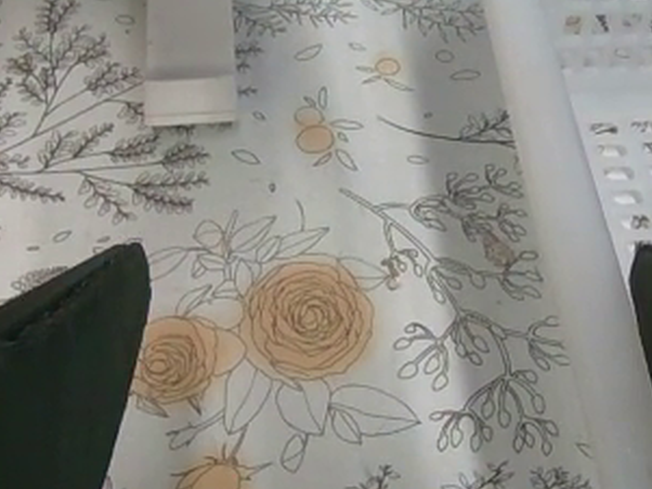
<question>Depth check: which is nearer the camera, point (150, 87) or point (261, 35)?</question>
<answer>point (150, 87)</answer>
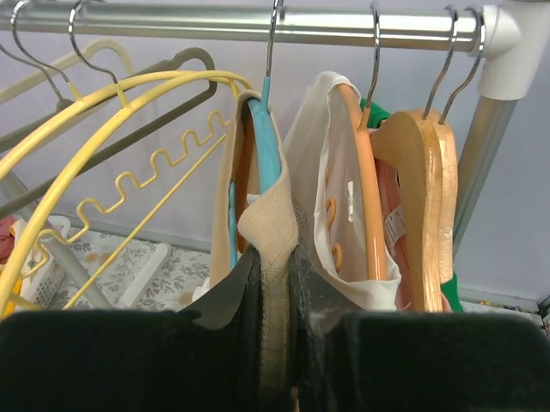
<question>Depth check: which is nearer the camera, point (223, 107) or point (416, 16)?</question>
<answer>point (416, 16)</answer>
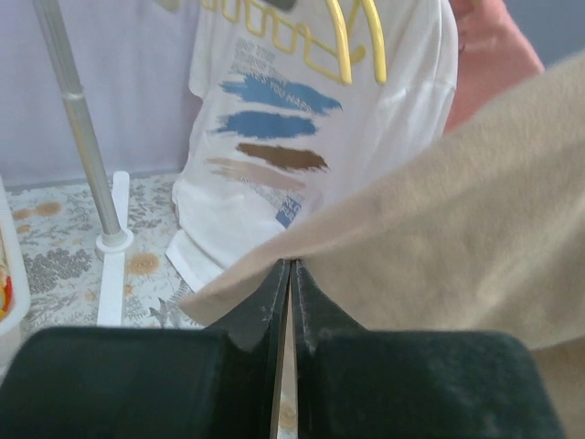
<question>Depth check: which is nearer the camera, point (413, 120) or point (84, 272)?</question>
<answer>point (413, 120)</answer>
